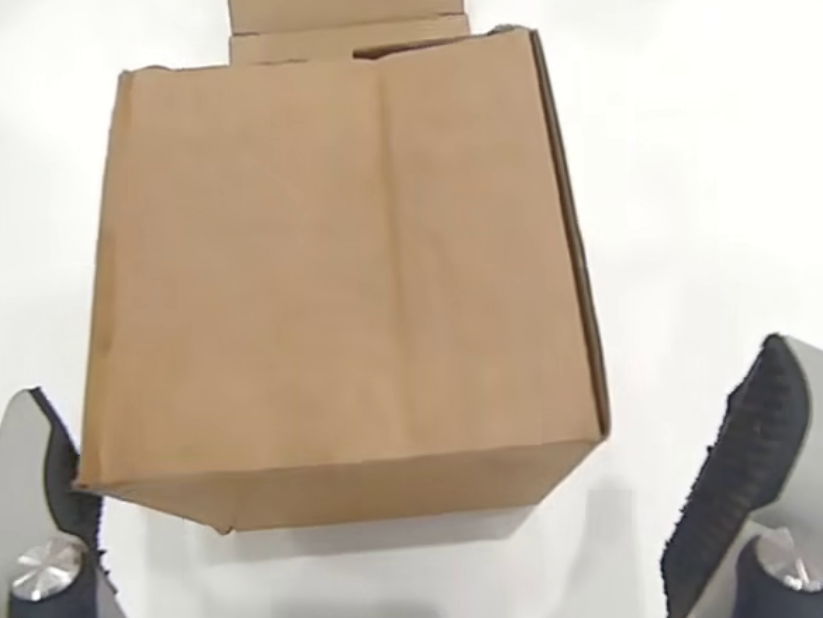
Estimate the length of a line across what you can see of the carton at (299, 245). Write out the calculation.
Physical span: about 7.8 cm
Endpoints: (96, 261), (577, 224)
Apparent span = sqrt((577 - 96)^2 + (261 - 224)^2) = 482 px
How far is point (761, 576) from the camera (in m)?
0.074
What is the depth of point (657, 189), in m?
0.209
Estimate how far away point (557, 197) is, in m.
0.101
